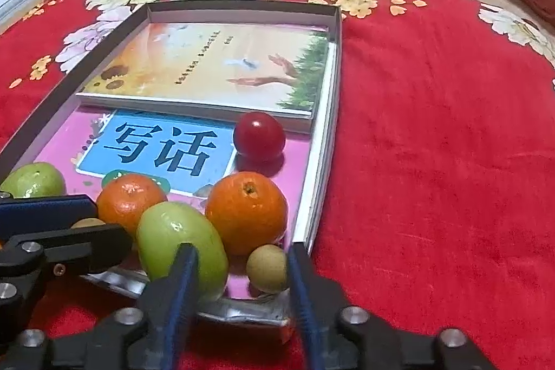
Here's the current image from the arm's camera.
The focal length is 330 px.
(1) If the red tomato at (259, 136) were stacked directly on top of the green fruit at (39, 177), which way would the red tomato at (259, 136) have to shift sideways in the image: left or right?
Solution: left
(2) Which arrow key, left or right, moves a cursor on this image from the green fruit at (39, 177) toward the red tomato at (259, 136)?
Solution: right
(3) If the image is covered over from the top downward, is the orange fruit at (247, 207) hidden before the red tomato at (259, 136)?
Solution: no
